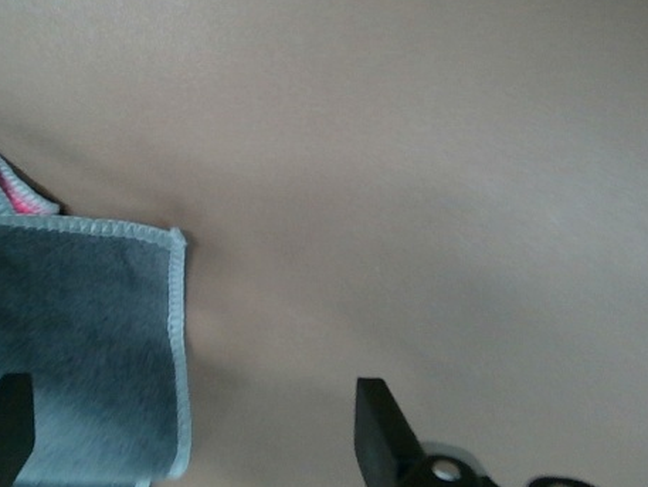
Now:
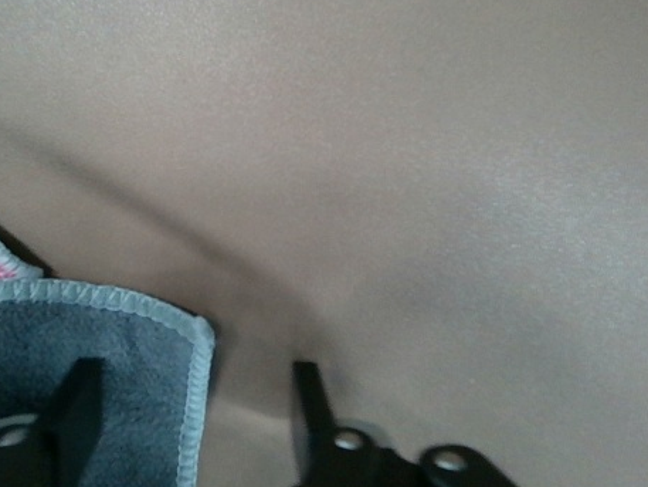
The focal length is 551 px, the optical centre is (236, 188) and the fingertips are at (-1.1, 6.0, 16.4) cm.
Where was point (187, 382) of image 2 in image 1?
[168, 278]
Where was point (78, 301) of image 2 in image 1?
[82, 231]
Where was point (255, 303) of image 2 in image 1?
[216, 224]
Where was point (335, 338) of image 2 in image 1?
[274, 243]
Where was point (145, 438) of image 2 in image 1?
[141, 319]
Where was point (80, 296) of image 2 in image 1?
[82, 227]
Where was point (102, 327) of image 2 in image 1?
[102, 250]
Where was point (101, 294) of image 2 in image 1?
[98, 226]
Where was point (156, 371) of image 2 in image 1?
[144, 278]
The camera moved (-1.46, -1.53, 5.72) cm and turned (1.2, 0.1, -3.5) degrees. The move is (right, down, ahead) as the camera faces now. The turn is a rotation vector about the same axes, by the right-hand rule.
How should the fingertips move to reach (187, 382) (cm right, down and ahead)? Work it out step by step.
Same point in image 1: (168, 278)
Lens distortion: small
Corrected for the turn = (168, 278) rotated by (-1.2, -0.1, 3.5) degrees = (161, 286)
Shift in y = 286 - 382 = -96 px
Pixels from centre = 286 - 188 = 98 px
Depth = (focal length * move down - pixels from centre * move ahead) / shift = (551 * (-1.53) - 98 * 5.72) / (-96) = (-843.03 - 560.56) / (-96) = -1403.59 / (-96) = 14.6 cm
Right of the camera = (x - centre x) * depth / focal length = (187 - 236) * 14.6 / 551 = -1.3 cm
Down from the camera = (y - centre y) * depth / focal length = (382 - 188) * 14.6 / 551 = 5.1 cm
Offset = (right, down, depth) - fingertips = (-1.3, 5.1, 14.6) - (-1.1, 6.0, 16.4) = (-0.2, -0.9, -1.8) cm
If I closed now, would that point be between the fingertips? maybe
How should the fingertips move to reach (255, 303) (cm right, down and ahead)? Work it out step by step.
Same point in image 1: (216, 224)
Lens distortion: small
Corrected for the turn = (216, 224) rotated by (-1.2, -0.1, 3.5) degrees = (212, 234)
Shift in y = 234 - 303 = -69 px
Pixels from centre = 234 - 188 = 46 px
Depth = (focal length * move down - pixels from centre * move ahead) / shift = (551 * (-1.53) - 46 * 5.72) / (-69) = (-843.03 - 263.12) / (-69) = -1106.15 / (-69) = 16.0 cm
Right of the camera = (x - centre x) * depth / focal length = (255 - 236) * 16.0 / 551 = 0.6 cm
Down from the camera = (y - centre y) * depth / focal length = (303 - 188) * 16.0 / 551 = 3.3 cm
Offset = (right, down, depth) - fingertips = (0.6, 3.3, 16.0) - (-1.1, 6.0, 16.4) = (1.7, -2.7, -0.4) cm
If I closed now, would that point be between the fingertips? no
